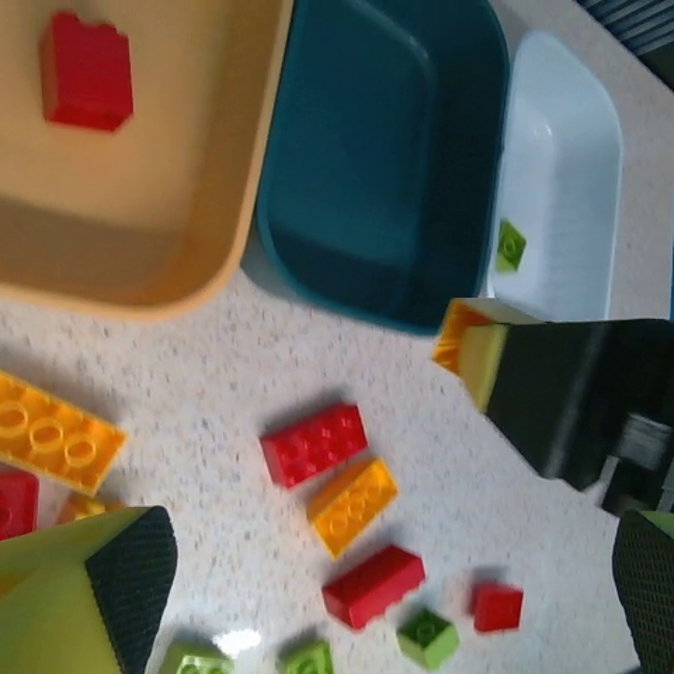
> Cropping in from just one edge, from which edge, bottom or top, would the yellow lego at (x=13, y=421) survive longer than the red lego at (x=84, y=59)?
top
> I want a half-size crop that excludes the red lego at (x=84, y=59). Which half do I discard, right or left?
left
